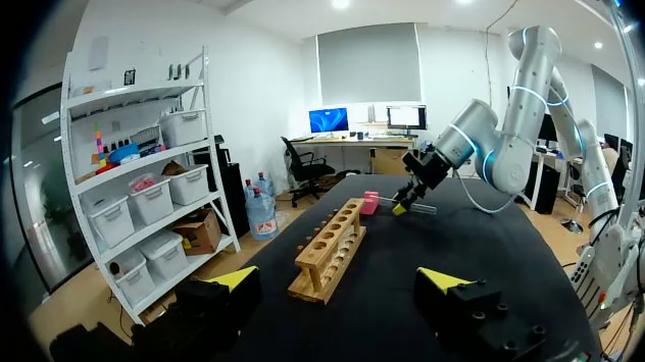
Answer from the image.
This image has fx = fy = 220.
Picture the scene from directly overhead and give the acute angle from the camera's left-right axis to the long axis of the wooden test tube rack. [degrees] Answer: 64 deg.
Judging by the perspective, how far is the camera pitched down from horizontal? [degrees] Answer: 16 deg.
